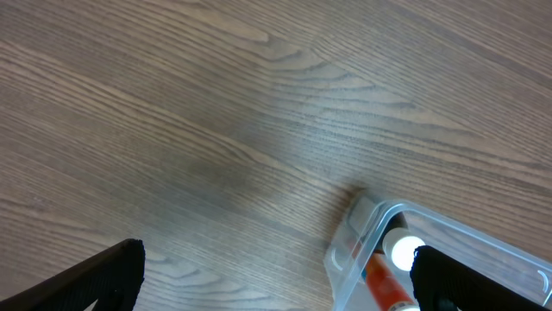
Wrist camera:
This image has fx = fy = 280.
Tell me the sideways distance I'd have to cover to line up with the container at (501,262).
Right: 11.3 in.

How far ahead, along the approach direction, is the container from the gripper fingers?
About 7.5 in.

